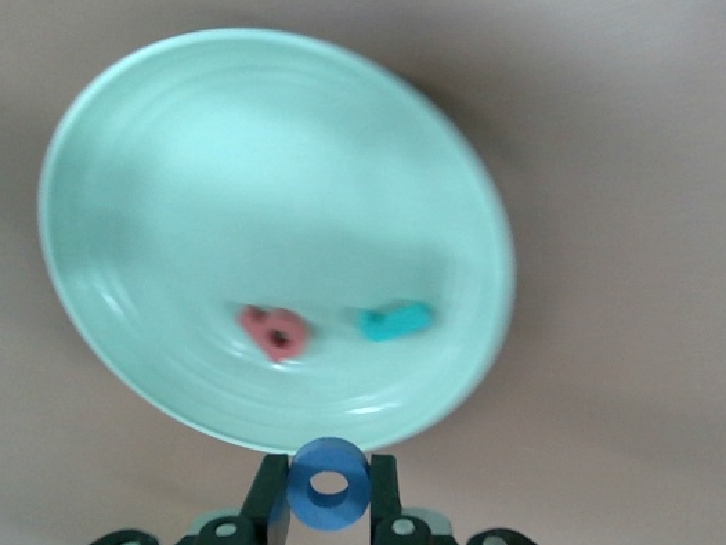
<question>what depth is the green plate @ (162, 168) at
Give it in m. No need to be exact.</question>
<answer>approx. 0.23 metres</answer>
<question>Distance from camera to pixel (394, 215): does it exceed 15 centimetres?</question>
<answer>yes</answer>
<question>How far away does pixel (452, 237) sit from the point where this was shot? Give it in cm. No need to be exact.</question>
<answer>approx. 22 centimetres</answer>
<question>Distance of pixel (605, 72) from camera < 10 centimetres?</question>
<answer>no</answer>
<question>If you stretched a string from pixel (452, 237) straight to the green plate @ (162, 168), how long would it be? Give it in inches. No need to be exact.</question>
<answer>approx. 5 inches</answer>
